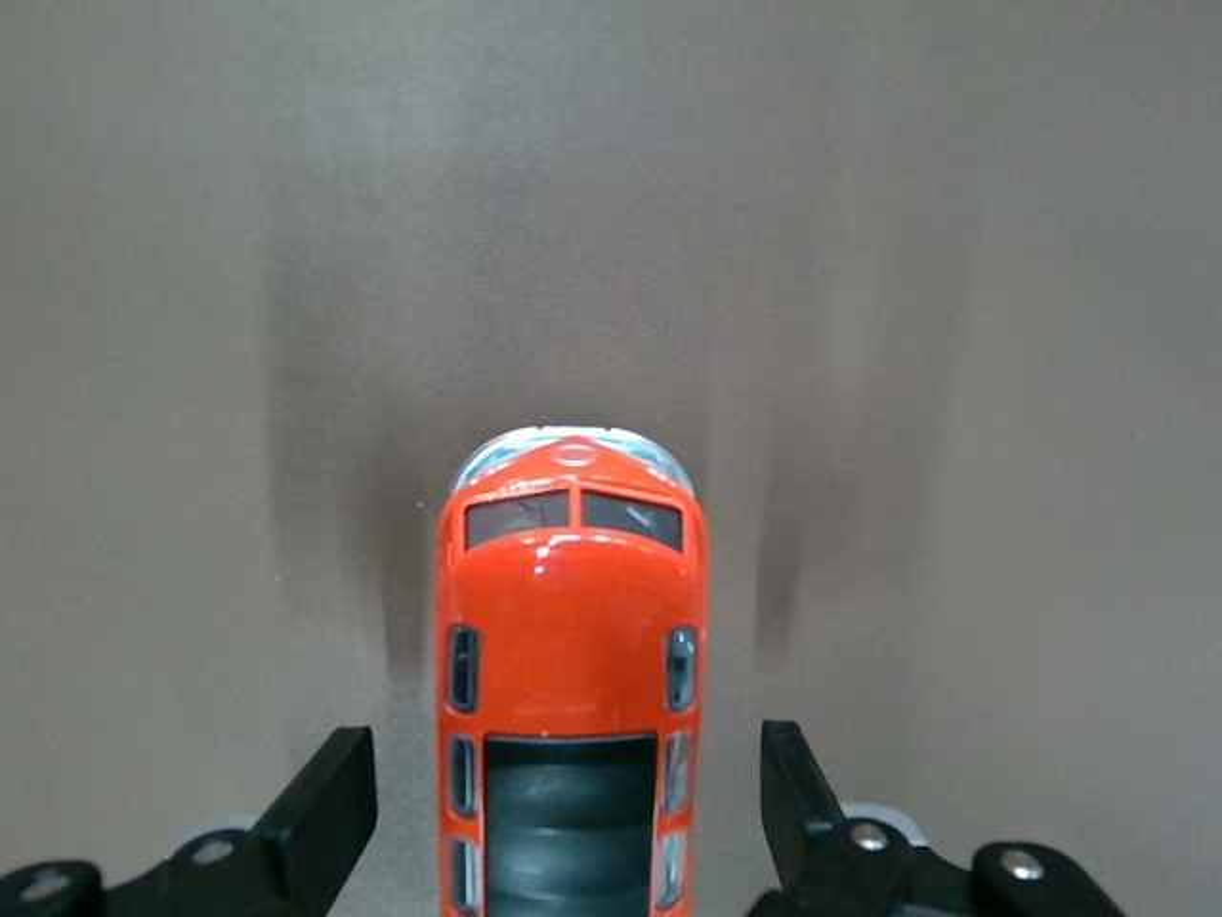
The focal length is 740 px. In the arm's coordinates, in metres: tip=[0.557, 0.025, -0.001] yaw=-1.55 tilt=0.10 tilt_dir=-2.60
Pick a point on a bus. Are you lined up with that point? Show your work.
Bus: at (573, 633)
Where the gripper would land: (570, 746)
Error right in the image ≈ 0.003 m
Error up in the image ≈ 0.045 m
Image right, in the arm's axes = (cos(yaw), sin(yaw)) = (cos(-1.55), sin(-1.55)) = (0.021, -1.000)
Image up, in the arm's axes = (-sin(yaw), cos(yaw)) = (1.000, 0.021)
Move = error right * image right + error up * image up = 0.003 * (0.021, -1.000) + 0.045 * (1.000, 0.021) = (0.045, -0.002) m
Target = tip + move = (0.557, 0.025) + (0.045, -0.002) = (0.602, 0.023) m
Distance to move = sqrt(0.045^2 + (-0.002)^2) = 0.045 m
Lined up (within 0.02 m)? 0.045 >= 0.02, so no
